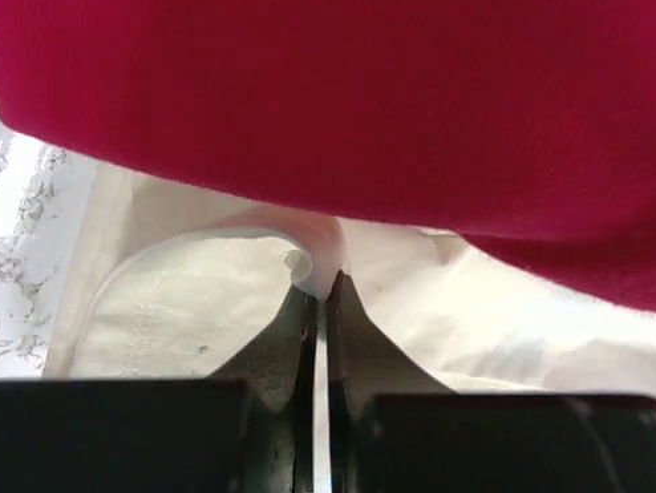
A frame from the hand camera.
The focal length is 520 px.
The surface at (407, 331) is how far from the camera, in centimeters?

Maybe 22.9 cm.

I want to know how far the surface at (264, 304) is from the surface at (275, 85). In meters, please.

They're about 0.149 m apart.

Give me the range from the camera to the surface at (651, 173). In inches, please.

Approximately 2.4 in.

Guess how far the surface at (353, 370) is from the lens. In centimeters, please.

It's about 8.1 cm away.

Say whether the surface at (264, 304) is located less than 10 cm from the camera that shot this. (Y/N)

N.

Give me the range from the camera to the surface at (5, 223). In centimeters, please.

That's 16.7 cm.

